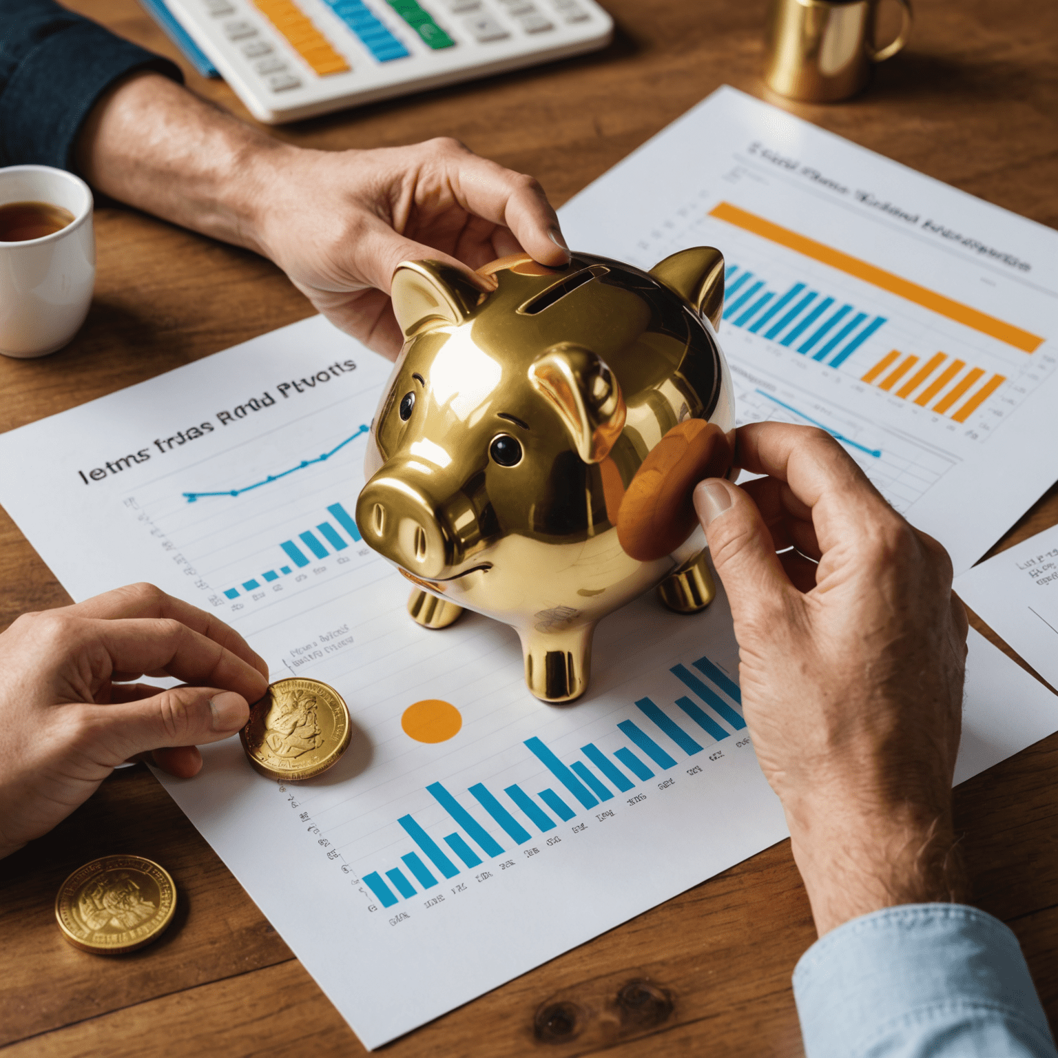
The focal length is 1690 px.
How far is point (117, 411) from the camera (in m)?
0.670
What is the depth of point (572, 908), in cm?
53.3
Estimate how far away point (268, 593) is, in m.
0.613
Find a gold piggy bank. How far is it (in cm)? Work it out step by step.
Position in the image: (550, 444)
Opposite edges: (528, 686), (614, 260)
Apparent size = √((614 - 528)² + (686 - 260)²) = 435 px
Actual size ≈ 13.5 cm
Distance = focal length · actual size / apparent size = 1690 · 13.5 / 435 = 52.4 cm
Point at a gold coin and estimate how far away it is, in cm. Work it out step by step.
Position in the image: (116, 905)
Opposite edges: (57, 919), (175, 889)
Apparent size = √((175 - 57)² + (919 - 889)²) = 122 px
Actual size ≈ 3.8 cm
Distance = focal length · actual size / apparent size = 1690 · 3.8 / 122 = 52.6 cm
